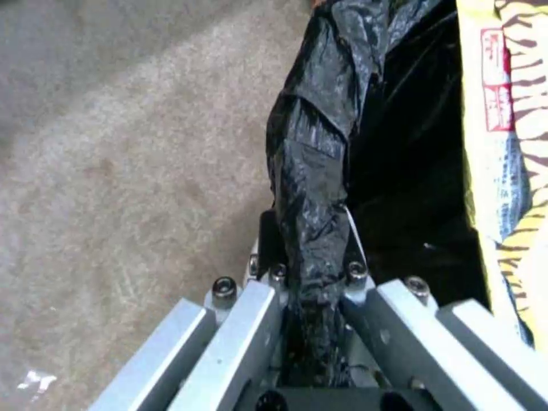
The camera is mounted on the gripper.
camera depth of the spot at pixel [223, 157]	422 mm
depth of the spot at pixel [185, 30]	465 mm
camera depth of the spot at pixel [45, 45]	379 mm
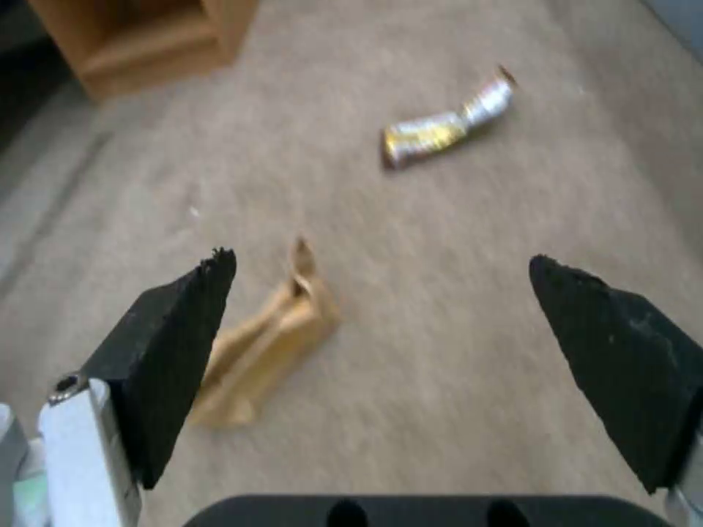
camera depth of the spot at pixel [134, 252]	575 mm
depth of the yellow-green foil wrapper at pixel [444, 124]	536 mm
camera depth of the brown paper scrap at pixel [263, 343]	355 mm
